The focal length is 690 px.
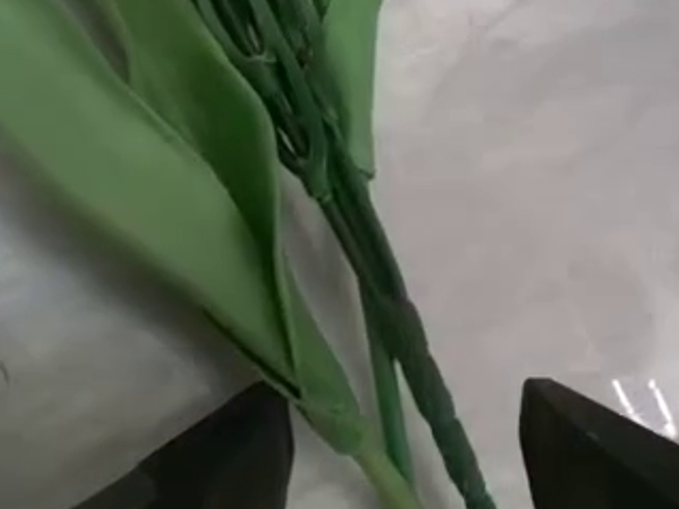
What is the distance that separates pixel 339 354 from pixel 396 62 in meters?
0.052

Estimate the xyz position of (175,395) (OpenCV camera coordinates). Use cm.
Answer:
(-2.2, 1.9, 9.0)

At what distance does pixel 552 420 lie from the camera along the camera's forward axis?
90 millimetres

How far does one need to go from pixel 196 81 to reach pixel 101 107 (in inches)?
0.55

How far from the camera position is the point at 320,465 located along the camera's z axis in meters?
0.100

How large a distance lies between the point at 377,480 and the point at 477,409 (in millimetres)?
27

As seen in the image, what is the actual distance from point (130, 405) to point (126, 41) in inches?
1.82

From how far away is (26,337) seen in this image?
0.081m

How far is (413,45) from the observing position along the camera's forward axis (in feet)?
0.405

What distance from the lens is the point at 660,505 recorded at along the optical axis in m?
0.066

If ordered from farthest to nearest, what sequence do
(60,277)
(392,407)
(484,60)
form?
(484,60), (392,407), (60,277)

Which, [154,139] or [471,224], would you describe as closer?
[154,139]

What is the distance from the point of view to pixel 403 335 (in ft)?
0.345

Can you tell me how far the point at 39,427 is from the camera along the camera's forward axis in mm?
81

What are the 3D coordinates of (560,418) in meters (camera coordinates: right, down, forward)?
(0.029, 0.021, 0.088)

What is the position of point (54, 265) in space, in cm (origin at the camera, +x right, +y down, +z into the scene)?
(-3.5, 0.1, 8.3)

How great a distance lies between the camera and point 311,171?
0.100 meters

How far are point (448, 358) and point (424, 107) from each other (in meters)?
0.044

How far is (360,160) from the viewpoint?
103mm

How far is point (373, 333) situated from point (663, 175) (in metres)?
0.092

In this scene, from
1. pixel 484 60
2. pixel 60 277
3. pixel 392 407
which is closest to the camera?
pixel 60 277

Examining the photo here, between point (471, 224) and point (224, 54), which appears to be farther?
point (471, 224)

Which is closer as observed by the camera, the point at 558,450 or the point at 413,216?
the point at 558,450
